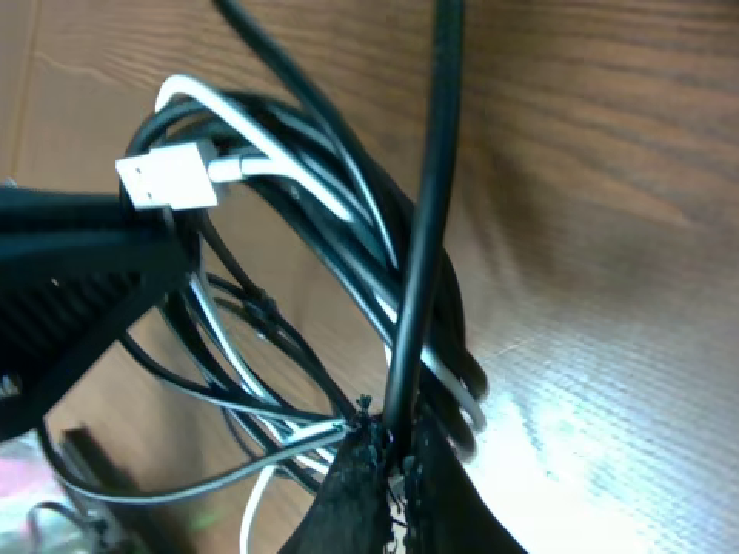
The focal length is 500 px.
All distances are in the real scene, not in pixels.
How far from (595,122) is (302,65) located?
0.21 meters

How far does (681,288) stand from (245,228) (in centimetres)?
30.0

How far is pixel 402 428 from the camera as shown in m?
0.09

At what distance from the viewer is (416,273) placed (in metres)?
0.09

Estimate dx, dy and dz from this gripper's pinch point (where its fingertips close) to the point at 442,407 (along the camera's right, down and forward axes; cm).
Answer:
(1.3, -0.7, 0.9)

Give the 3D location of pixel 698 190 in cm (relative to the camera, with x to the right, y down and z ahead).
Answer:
(13.8, -3.7, 20.5)

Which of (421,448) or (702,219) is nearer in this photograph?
(421,448)

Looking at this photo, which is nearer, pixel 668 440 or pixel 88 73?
pixel 668 440

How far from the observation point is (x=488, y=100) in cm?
26.6

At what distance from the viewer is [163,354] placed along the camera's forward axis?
470 mm

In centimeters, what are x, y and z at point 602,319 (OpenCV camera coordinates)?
(10.8, 2.0, 22.9)

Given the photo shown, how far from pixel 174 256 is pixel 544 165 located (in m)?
0.18

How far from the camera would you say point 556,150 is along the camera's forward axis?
243 millimetres

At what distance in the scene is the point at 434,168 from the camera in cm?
8.8

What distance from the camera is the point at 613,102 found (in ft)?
0.74

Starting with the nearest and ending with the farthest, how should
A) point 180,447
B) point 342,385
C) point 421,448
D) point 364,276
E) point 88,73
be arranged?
point 421,448
point 364,276
point 342,385
point 180,447
point 88,73

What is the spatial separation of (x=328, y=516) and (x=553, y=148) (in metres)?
0.23

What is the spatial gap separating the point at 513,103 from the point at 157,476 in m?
0.45

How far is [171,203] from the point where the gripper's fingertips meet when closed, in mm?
89

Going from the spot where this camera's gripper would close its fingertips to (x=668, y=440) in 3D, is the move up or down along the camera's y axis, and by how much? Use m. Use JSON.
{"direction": "down", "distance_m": 0.036}

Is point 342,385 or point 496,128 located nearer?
point 496,128

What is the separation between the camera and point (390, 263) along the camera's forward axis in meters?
0.10

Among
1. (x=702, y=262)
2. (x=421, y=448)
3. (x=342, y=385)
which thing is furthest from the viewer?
(x=342, y=385)

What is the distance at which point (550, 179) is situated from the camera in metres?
0.24

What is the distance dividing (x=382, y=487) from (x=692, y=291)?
0.20 metres

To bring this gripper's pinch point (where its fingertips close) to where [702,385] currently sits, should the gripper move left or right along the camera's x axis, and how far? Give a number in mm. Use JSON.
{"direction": "right", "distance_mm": 137}

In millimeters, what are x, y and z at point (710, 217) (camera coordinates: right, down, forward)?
(142, -25, 202)
